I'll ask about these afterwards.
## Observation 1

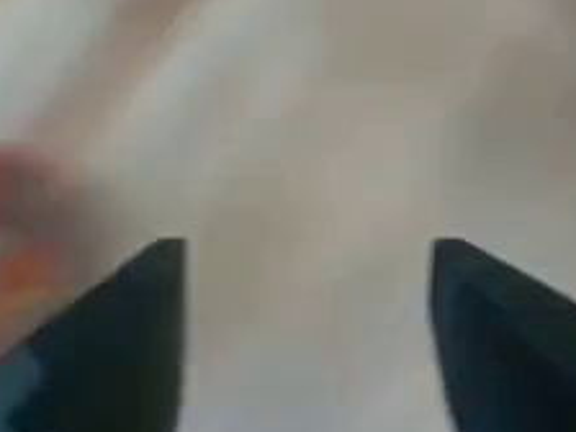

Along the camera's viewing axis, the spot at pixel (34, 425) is 6.0 cm out.
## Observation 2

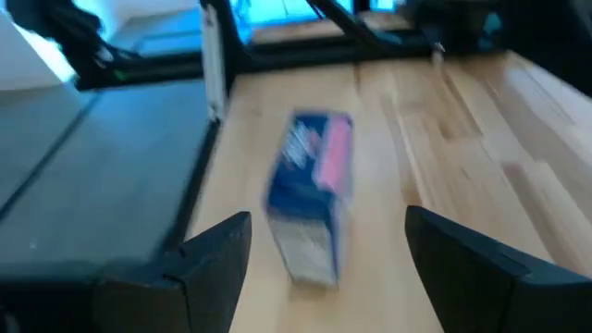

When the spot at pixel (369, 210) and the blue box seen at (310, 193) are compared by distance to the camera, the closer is the blue box seen at (310, 193).
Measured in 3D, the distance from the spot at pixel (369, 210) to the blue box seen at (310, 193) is 14.5 cm.
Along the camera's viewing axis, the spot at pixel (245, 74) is 48.4 cm out.
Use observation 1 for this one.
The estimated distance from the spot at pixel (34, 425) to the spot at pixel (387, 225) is 21.2 cm.
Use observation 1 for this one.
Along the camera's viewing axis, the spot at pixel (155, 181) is 26.3 cm out.
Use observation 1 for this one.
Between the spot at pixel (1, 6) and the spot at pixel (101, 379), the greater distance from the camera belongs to the spot at pixel (1, 6).
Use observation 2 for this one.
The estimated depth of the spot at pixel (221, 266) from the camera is 7.6 cm.
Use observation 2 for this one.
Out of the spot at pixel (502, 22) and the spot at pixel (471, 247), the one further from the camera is the spot at pixel (502, 22).
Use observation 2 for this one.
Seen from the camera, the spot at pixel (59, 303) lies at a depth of 3.6 cm.
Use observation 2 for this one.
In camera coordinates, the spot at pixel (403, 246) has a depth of 25.9 cm.
